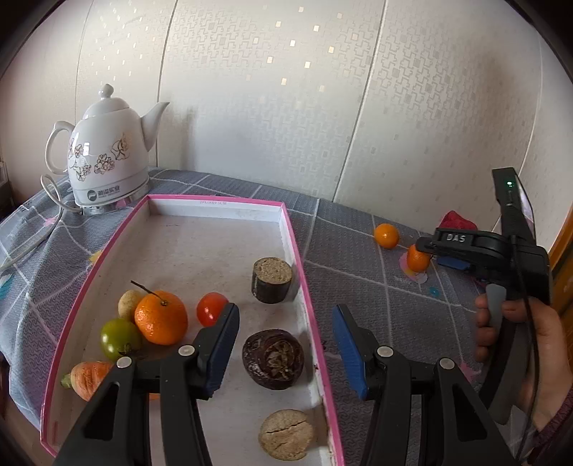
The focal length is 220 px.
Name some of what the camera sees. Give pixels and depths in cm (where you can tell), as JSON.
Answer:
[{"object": "stem", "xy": [163, 303], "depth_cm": 13.3}, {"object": "red tomato", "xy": [211, 308], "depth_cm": 14.8}, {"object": "carrot", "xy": [89, 379]}, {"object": "white kettle", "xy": [107, 153], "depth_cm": 21.0}, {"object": "pink-edged box", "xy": [304, 286], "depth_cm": 18.0}, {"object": "green tomato", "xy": [118, 337], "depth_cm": 10.6}]

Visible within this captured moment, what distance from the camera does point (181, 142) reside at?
0.376 m

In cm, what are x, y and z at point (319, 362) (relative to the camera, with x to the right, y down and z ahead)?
(2.3, 7.3, 12.9)

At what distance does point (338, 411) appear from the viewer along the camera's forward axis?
0.412 ft

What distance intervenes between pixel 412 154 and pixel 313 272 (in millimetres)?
284

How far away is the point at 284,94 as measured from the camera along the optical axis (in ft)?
0.987

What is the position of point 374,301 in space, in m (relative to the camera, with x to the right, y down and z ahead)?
(0.096, 0.055, 0.219)

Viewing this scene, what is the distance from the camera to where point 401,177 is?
0.346 meters

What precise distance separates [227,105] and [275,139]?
11.2 centimetres

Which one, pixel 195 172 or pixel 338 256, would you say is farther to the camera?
pixel 195 172

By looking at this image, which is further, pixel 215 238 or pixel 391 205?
pixel 391 205

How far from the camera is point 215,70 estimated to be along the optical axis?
0.283 metres

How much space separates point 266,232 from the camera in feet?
0.904

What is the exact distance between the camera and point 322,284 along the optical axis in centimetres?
22.6

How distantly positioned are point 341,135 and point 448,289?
29.9cm

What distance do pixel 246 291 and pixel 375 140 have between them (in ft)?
1.039

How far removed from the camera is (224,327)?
0.092 metres

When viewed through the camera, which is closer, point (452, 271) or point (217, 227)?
point (217, 227)
